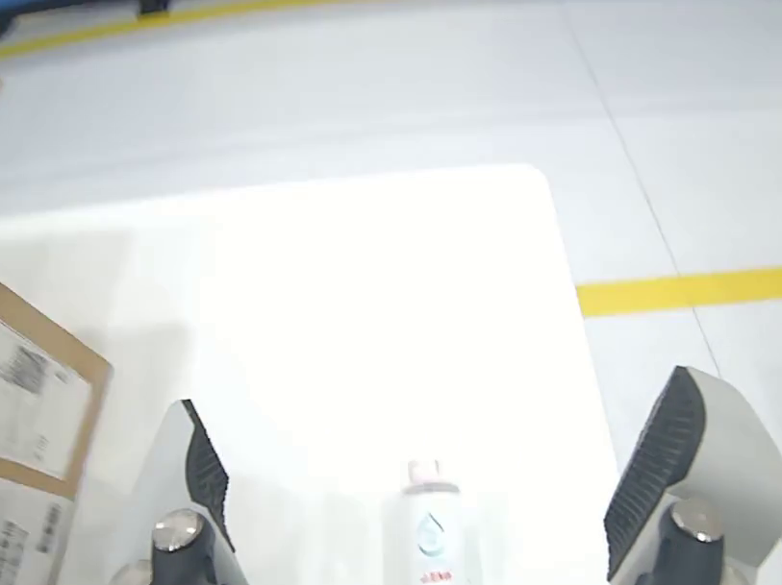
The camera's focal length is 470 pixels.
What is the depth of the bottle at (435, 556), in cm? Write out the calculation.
Real span ≈ 3.2 cm
Edges: (409, 558), (465, 555)
Span in pixels = sqrt((465 - 409)^2 + (558 - 555)^2) = 56 px
Distance from the camera = focal length * real span / span in pixels = 470 * 3.2 / 56 = 26.9 cm
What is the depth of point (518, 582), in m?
0.29
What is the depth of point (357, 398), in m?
0.34
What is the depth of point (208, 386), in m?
0.35
